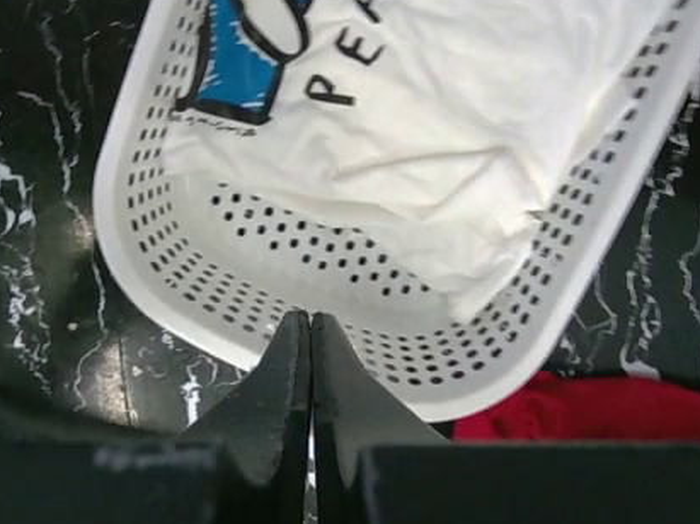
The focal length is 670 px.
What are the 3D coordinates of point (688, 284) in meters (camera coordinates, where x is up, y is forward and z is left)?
(-0.014, 0.430, -0.214)

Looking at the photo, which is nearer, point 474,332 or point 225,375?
point 474,332

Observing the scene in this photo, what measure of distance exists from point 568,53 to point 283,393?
1.117 ft

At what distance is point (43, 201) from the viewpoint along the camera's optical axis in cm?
39.6

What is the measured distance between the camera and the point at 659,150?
0.412 metres

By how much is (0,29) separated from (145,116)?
133 mm

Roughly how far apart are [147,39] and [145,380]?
0.220 meters

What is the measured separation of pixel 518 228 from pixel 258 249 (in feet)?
0.509

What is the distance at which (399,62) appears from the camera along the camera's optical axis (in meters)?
0.371

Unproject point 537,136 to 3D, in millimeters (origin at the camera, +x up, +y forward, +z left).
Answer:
(70, 373, -104)

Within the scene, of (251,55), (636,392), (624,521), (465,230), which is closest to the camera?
(624,521)

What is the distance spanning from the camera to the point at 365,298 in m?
0.419

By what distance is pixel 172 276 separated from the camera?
13.91 inches

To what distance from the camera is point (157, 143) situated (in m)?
0.354

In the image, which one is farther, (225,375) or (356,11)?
(225,375)

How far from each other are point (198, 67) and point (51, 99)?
103mm

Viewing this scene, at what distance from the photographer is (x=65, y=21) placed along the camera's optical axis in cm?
37.6

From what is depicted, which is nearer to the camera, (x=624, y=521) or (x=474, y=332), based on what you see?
(x=624, y=521)

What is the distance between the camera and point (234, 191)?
0.402m

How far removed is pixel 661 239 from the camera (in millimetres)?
423

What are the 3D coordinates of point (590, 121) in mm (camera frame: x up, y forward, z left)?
(77, 369, -132)

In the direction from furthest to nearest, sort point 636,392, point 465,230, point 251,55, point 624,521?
1. point 636,392
2. point 465,230
3. point 251,55
4. point 624,521

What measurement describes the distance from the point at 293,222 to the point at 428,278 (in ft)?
0.296
